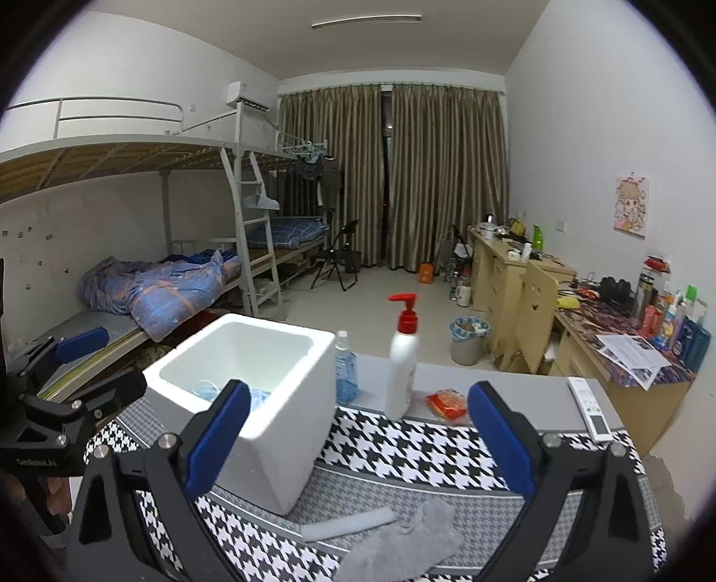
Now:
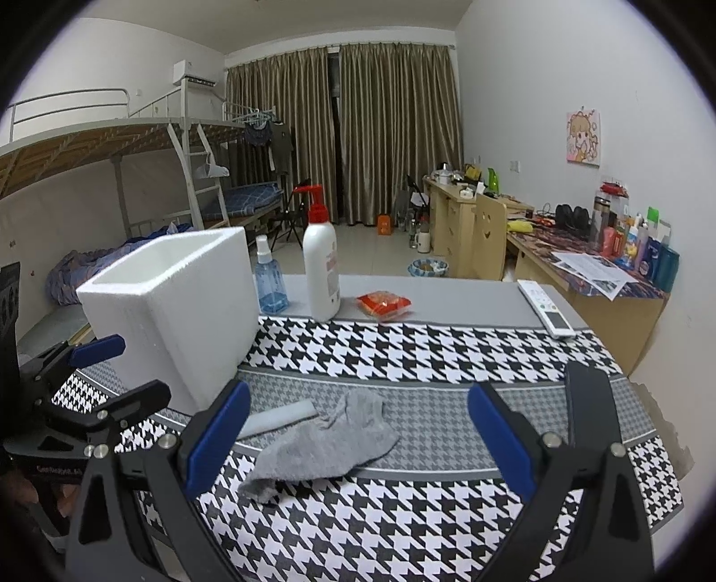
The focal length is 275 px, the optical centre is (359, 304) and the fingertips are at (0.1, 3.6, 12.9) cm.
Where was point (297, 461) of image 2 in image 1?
[385, 566]
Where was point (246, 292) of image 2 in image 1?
[330, 395]
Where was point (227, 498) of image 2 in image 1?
out of view
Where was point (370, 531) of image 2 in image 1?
out of view
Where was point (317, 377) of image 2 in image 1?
[393, 482]
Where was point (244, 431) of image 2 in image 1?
[329, 533]
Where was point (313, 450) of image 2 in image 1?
[395, 555]
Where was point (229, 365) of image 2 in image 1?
[309, 466]
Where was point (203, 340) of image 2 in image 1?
[295, 456]
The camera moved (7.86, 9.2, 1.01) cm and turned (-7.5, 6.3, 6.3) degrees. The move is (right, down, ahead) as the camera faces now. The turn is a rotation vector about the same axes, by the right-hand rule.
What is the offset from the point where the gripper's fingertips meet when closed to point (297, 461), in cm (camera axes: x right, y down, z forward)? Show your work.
Match in image 1: (385, 566)
Lens distortion: too large to triangulate
Estimated depth ≈ 18.0 cm
Right of the camera ≈ -4.7 cm
Down from the camera ≈ 11.9 cm
Offset = (right, down, depth) - fingertips = (-4.7, 11.9, 18.0) - (0.1, 3.6, 12.9) = (-4.8, 8.3, 5.1) cm
Is that point where the fingertips would close? no
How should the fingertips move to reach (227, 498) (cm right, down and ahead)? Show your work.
Match in image 1: out of view, so can't triangulate
Estimated depth ≈ 16.9 cm
Right of the camera ≈ -11.2 cm
Down from the camera ≈ 16.4 cm
Offset = (right, down, depth) - fingertips = (-11.2, 16.4, 16.9) - (0.1, 3.6, 12.9) = (-11.3, 12.8, 4.0) cm
Is that point where the fingertips would close? no
